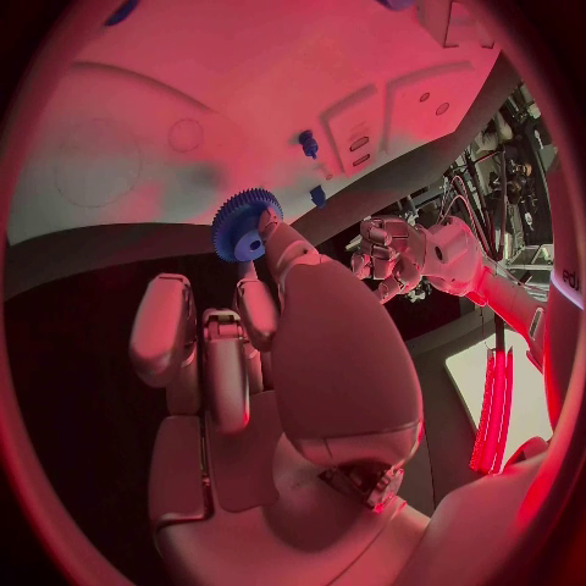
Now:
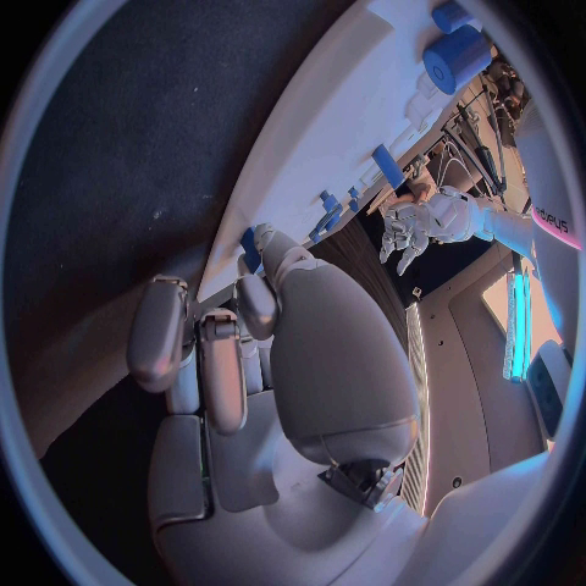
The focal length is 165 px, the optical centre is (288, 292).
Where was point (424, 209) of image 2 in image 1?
[420, 234]
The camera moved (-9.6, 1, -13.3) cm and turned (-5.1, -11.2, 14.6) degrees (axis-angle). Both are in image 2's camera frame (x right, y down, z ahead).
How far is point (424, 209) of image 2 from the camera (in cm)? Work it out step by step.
In image 1: (420, 234)
Lens distortion: too large to triangulate
Depth ≈ 28.3 cm
